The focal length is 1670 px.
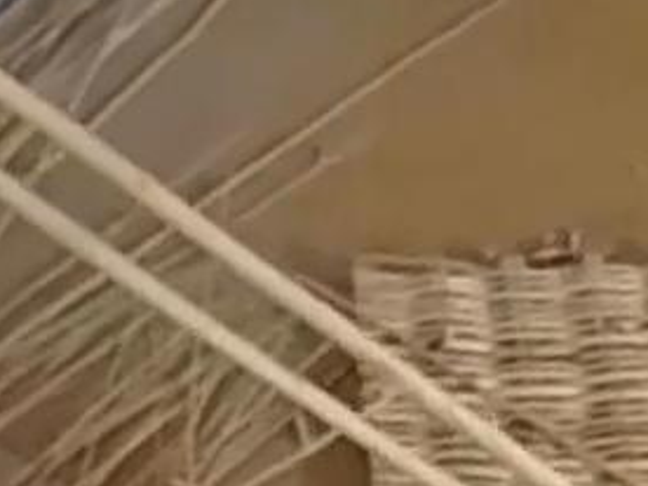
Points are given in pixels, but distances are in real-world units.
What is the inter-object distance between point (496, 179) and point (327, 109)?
0.154 metres

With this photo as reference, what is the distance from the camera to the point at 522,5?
4.073 ft

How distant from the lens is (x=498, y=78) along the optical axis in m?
1.237

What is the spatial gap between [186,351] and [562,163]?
0.358m

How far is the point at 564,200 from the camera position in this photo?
4.182 feet

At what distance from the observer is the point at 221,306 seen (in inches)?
44.01

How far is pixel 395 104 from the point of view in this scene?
1204 millimetres

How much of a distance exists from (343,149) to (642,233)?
216mm

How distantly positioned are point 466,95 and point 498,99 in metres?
0.025

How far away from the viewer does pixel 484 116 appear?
1237mm

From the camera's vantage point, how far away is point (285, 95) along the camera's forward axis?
47.07 inches

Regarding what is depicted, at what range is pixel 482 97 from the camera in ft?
4.062

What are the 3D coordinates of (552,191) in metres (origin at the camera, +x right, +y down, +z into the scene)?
(0.175, -0.039, 1.272)

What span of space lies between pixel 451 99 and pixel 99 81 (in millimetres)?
257

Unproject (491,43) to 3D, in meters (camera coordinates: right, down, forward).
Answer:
(0.124, -0.148, 1.235)

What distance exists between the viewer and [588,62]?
1.248m

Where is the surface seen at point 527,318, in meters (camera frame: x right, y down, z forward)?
(0.131, 0.048, 1.075)
